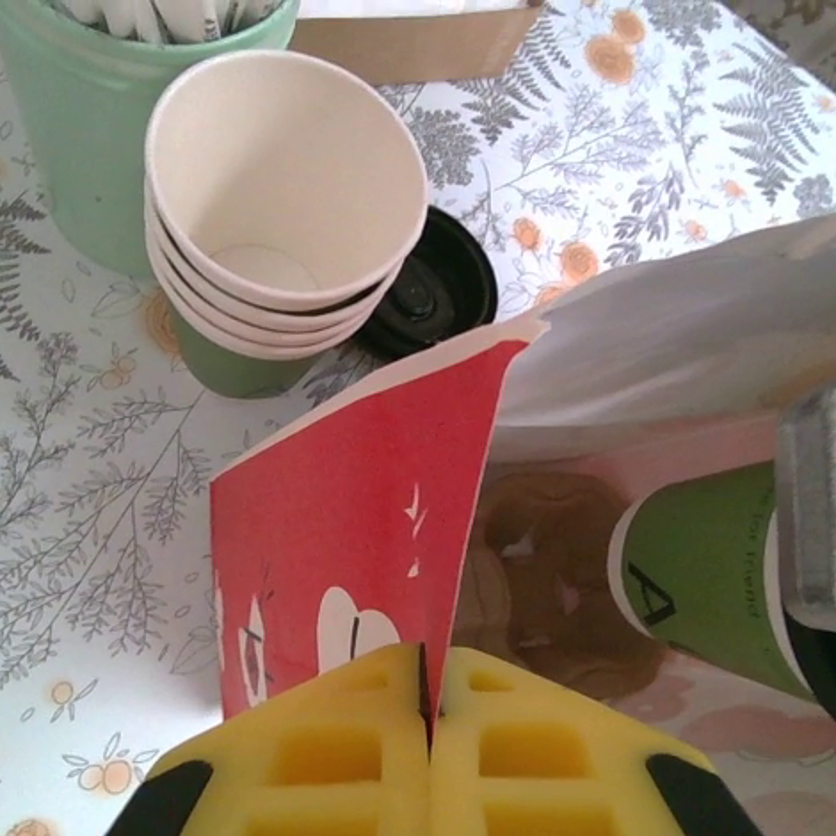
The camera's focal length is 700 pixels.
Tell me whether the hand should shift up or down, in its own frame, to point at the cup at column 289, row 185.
up

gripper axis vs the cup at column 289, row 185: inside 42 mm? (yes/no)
no

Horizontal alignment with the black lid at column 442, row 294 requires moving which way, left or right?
right

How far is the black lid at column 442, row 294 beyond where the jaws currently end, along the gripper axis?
31 cm

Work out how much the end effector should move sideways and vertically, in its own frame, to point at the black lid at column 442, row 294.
right: 1 cm, down: 3 cm

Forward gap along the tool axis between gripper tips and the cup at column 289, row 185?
22 cm

